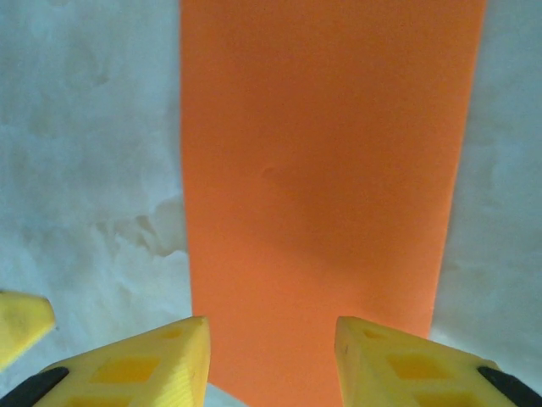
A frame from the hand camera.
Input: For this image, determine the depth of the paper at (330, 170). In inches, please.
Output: 4.2
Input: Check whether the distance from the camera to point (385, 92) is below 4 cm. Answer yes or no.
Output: No.
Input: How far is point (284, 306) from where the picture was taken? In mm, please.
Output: 126
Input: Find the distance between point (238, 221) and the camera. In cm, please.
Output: 13.0
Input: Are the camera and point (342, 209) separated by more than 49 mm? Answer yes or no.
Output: Yes.
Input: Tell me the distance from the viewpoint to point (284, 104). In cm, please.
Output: 10.9
